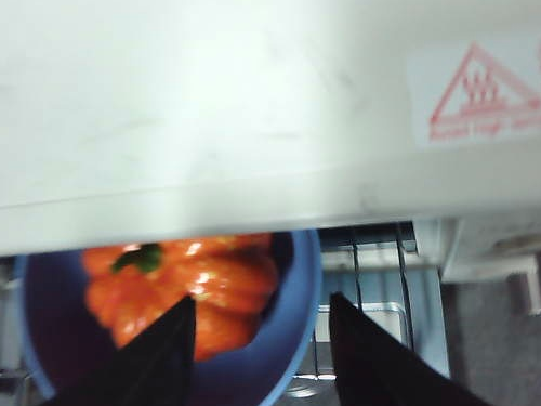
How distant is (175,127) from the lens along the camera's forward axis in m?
0.116

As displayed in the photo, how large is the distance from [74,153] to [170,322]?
0.050 m

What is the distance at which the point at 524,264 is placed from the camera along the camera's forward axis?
179 mm

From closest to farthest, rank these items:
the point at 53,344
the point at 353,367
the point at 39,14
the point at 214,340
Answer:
1. the point at 353,367
2. the point at 39,14
3. the point at 214,340
4. the point at 53,344

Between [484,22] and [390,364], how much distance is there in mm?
71

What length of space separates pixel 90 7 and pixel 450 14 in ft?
0.273

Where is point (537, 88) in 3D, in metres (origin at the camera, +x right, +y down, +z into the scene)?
(0.054, -0.023, 0.100)

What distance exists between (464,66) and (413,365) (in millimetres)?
61

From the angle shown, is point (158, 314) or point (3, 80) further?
point (158, 314)

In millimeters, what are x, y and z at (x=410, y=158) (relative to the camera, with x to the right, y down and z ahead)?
(30, -10, 105)

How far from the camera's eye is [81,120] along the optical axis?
0.396 feet

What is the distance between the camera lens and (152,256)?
184 mm

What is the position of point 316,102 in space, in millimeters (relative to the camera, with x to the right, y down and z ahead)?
(10, -22, 109)

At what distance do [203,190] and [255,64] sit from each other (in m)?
0.031

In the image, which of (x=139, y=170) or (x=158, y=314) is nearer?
(x=139, y=170)

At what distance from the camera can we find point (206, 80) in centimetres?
11.3

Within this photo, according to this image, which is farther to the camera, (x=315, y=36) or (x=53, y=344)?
(x=53, y=344)

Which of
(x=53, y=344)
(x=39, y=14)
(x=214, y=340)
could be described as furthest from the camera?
(x=53, y=344)

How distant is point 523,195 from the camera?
0.327 feet

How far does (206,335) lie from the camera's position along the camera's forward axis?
0.182m

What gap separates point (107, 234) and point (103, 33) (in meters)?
0.049

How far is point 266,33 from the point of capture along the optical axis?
0.110 metres

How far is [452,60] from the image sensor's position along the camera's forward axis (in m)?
0.103
